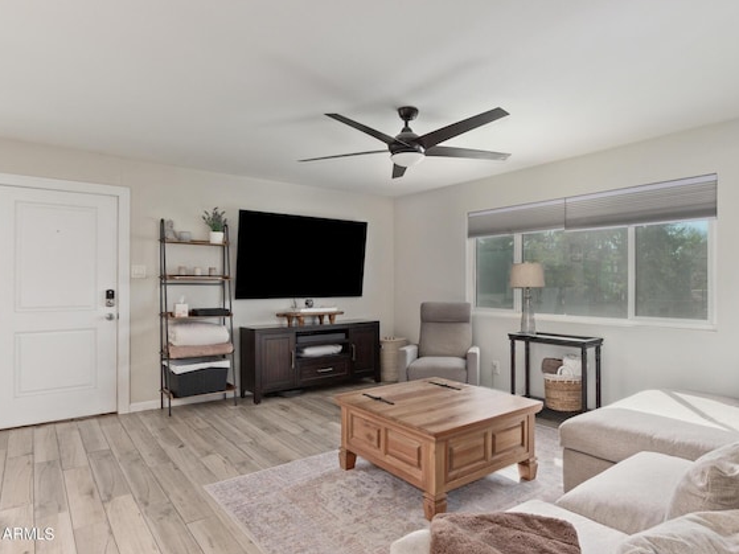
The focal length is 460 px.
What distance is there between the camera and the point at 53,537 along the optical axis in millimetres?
2240

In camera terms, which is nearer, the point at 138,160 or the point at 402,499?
the point at 402,499

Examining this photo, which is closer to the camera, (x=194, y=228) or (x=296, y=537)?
(x=296, y=537)

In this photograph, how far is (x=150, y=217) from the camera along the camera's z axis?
451cm

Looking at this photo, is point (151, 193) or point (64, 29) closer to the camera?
point (64, 29)

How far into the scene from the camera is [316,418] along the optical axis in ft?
13.6

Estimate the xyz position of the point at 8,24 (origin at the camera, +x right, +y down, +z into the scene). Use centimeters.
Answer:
(-166, -116, 216)

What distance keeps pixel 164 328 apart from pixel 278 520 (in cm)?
278

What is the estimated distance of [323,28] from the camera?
2149 mm

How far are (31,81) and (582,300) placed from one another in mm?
4507

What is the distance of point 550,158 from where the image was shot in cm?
422

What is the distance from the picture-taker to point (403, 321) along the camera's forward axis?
611 centimetres

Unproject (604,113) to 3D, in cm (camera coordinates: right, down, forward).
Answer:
(163, -113, 311)

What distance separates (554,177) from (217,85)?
314 cm

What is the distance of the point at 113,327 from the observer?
433 centimetres

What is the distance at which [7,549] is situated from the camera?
7.03 feet

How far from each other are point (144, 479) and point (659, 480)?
9.19 feet

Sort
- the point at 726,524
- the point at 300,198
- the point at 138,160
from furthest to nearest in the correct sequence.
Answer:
the point at 300,198, the point at 138,160, the point at 726,524

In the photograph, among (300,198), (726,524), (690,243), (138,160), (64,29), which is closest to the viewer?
(726,524)

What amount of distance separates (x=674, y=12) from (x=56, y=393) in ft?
16.7

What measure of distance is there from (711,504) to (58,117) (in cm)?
412

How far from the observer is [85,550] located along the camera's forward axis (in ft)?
6.96

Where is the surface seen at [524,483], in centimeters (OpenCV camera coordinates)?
(94, 125, 275)
